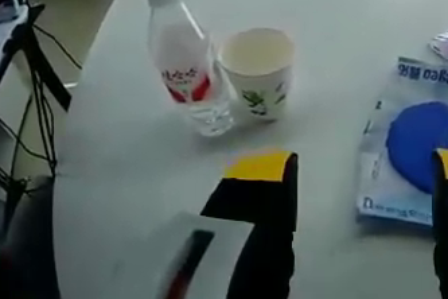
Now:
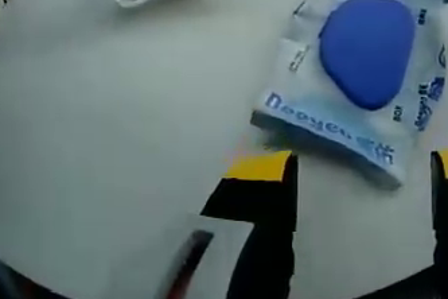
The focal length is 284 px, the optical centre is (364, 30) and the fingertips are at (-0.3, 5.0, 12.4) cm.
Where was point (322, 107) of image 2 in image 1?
[403, 199]
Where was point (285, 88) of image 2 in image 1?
[373, 191]
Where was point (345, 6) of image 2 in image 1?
[401, 116]
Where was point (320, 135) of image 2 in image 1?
[406, 220]
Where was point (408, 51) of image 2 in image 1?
out of view
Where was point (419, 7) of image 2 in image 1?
out of view
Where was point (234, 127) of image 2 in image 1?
[341, 227]
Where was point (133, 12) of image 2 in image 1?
[216, 141]
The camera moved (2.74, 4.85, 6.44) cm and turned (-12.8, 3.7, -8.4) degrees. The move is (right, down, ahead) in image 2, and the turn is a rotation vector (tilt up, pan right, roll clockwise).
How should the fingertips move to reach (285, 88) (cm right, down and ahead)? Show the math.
Same point in image 1: (373, 191)
Lens distortion: noticeable, but triangulation still works here
Corrected for the turn = (373, 191) rotated by (12.8, -3.7, 8.4) degrees = (338, 114)
Parallax in x = 338 − 285 = 53 px
Pixels from centre = 338 − 364 = -26 px
Depth = (focal length × move right − pixels from centre × move ahead) ÷ parallax = (284 × 2.74 − (-26) × 6.44) ÷ 53 = (778.16 − (-167.44)) ÷ 53 = 945.6 ÷ 53 = 17.8 cm
Right of the camera ≈ -5.2 cm
Down from the camera ≈ 3.8 cm
Offset = (right, down, depth) − fingertips = (-5.2, 3.8, 17.8) − (-0.3, 5.0, 12.4) = (-4.9, -1.2, 5.4) cm
Between the fingers? no
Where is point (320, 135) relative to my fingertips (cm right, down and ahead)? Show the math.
Same point in image 1: (406, 220)
Lens distortion: too large to triangulate
Depth by eye ≈ 15.3 cm
Right of the camera ≈ -2.5 cm
Down from the camera ≈ 6.0 cm
Offset = (right, down, depth) − fingertips = (-2.5, 6.0, 15.3) − (-0.3, 5.0, 12.4) = (-2.2, 1.0, 2.9) cm
Between the fingers? no
